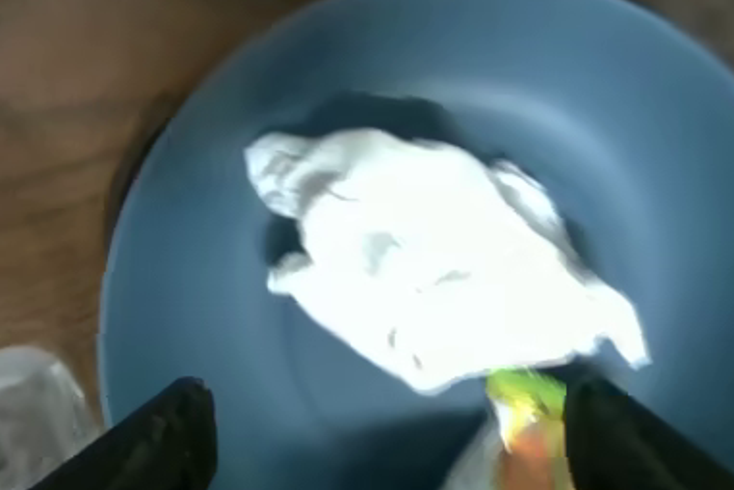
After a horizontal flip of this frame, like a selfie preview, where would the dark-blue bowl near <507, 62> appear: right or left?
Left
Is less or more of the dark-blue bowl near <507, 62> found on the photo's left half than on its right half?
Less
